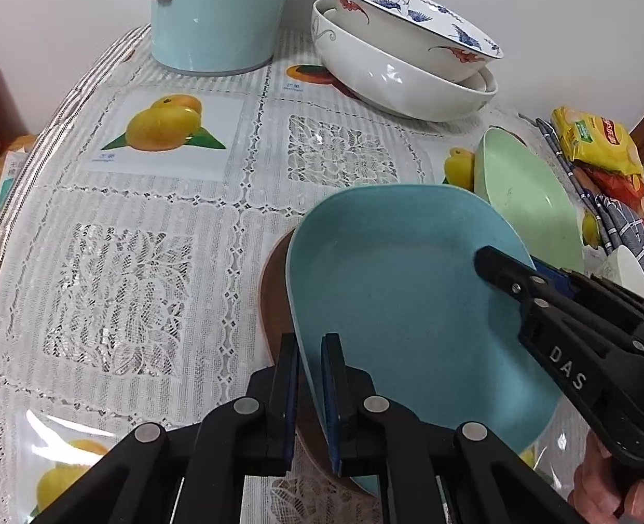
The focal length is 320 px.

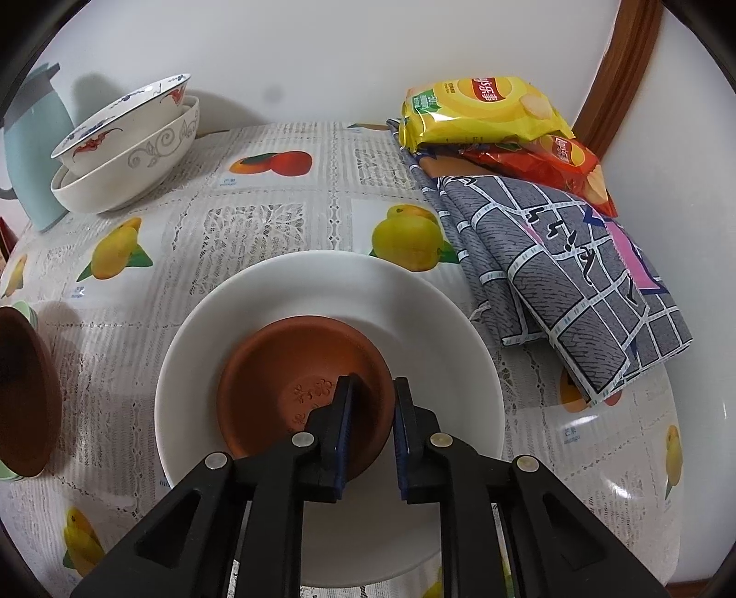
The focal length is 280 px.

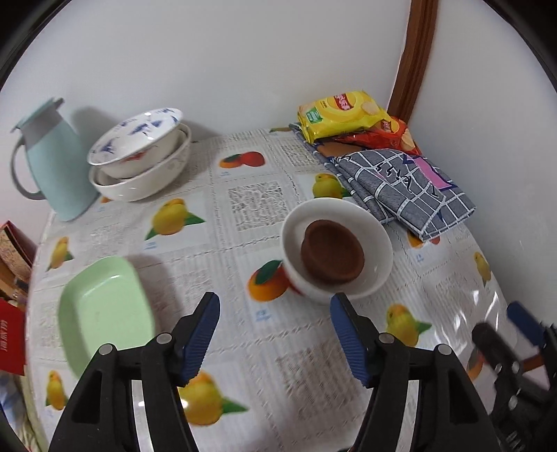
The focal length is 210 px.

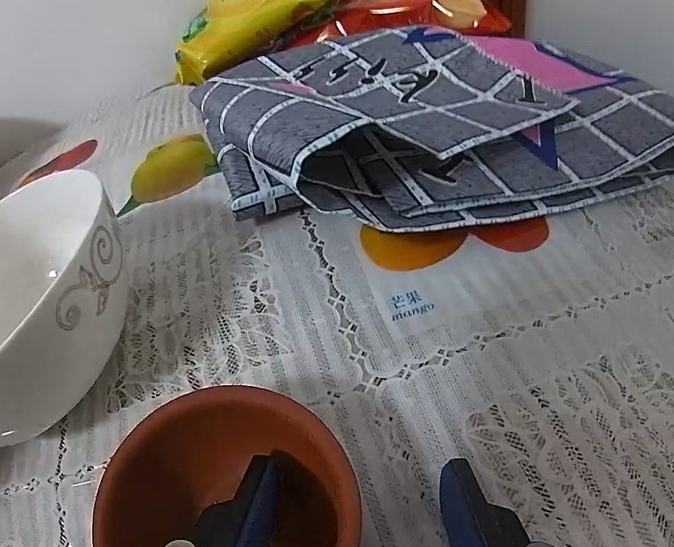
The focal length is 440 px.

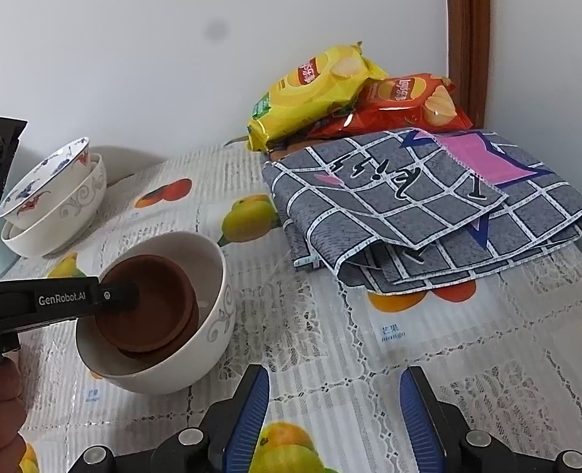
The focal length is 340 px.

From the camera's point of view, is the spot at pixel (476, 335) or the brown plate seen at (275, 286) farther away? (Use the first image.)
the spot at pixel (476, 335)
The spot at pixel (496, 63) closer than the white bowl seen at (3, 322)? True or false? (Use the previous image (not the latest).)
false
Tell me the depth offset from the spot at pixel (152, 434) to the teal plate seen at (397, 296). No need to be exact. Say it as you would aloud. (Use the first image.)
four inches
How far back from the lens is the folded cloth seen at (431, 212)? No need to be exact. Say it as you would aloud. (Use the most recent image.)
ten inches
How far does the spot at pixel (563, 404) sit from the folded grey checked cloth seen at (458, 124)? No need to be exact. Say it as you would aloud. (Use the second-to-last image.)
five inches
